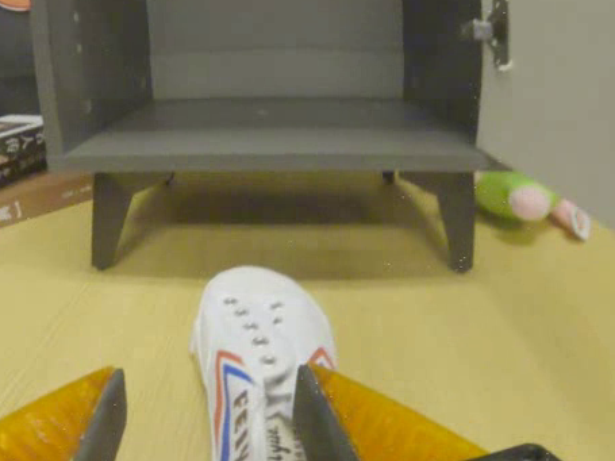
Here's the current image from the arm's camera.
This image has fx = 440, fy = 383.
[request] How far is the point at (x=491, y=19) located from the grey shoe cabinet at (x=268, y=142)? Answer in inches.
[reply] The segment joining the point at (x=491, y=19) and the grey shoe cabinet at (x=268, y=142) has a length of 8.9 inches.
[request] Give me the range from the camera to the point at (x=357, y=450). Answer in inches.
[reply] In camera coordinates, the point at (x=357, y=450) has a depth of 4.0 inches.
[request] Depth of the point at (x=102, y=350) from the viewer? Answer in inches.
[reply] From the lens, the point at (x=102, y=350) is about 11.3 inches away.
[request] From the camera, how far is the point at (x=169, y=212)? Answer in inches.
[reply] From the lens, the point at (x=169, y=212) is about 20.6 inches away.
